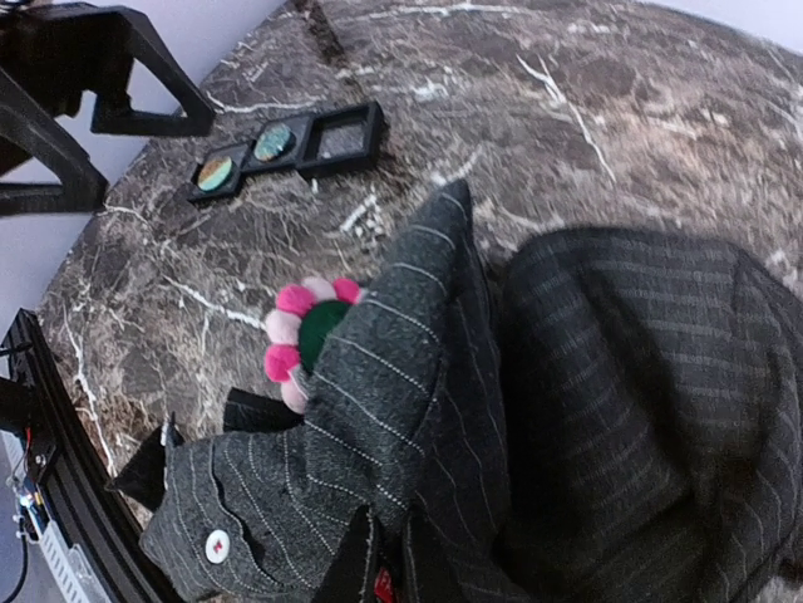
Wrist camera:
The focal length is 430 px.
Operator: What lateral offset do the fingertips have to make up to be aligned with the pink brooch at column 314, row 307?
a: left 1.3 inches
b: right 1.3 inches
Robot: a: left 1.3 inches
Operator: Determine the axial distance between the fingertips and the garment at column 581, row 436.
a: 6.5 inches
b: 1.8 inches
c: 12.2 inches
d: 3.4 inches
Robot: b: 1.8 inches
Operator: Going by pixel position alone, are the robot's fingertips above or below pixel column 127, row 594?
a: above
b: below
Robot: a: above
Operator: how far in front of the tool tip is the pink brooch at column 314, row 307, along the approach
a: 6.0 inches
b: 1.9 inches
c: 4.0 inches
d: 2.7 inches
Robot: c: 4.0 inches
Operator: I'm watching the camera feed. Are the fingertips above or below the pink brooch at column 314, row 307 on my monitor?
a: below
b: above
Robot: a: below
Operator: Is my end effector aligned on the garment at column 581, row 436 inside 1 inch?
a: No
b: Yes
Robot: a: No
